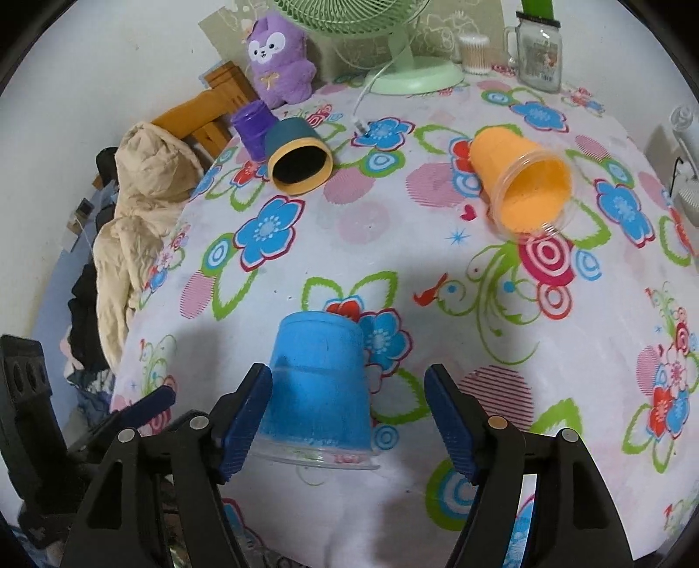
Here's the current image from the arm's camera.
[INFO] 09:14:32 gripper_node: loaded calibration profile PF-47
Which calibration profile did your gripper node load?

My gripper node loaded calibration profile PF-47.

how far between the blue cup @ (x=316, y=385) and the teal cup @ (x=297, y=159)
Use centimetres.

26.9 centimeters

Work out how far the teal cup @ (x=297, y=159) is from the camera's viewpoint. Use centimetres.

28.6 centimeters

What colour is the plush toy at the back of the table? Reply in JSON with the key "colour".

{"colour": "purple"}

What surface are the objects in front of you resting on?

They are on a table covered with a white, flower-patterned cloth.

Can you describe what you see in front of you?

I see a table with several colourful cups on it, one standing upside down near my gripper and others lying on their sides. A fan, a plush toy and a glass jar with a handle are towards the back. Some beige fabric hangs beside the table on the left.

